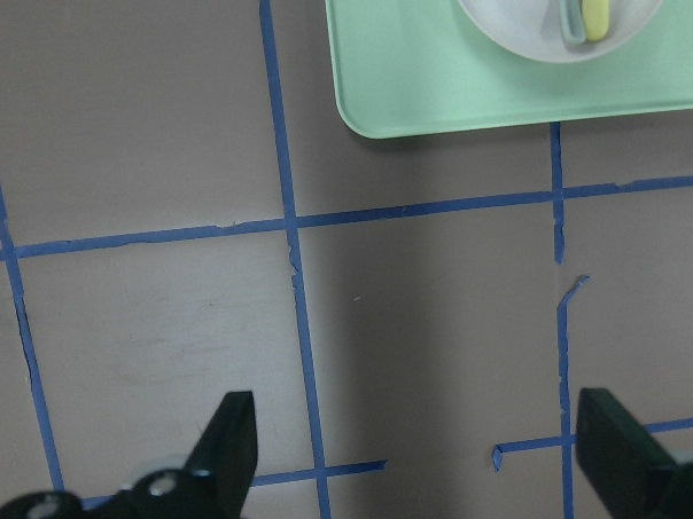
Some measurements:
### Would you say the plate at (523, 25) is less than 30 inches from the gripper's fingertips?
yes

